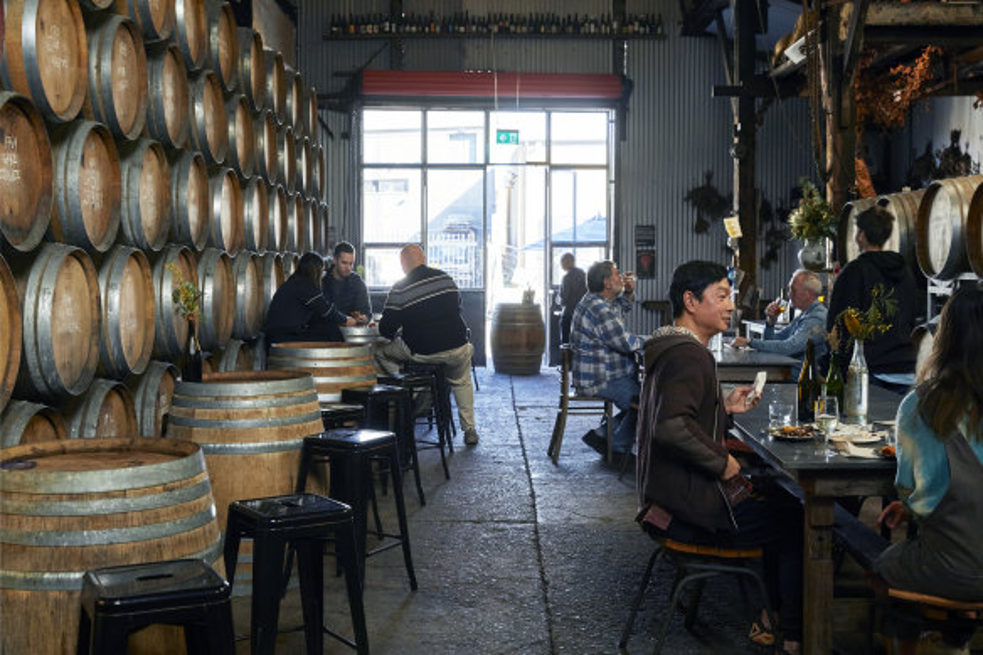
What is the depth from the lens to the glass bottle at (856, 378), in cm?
394.3
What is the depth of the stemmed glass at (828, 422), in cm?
376.2
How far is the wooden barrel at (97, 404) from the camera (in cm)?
451.6
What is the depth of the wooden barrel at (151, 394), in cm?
507.8
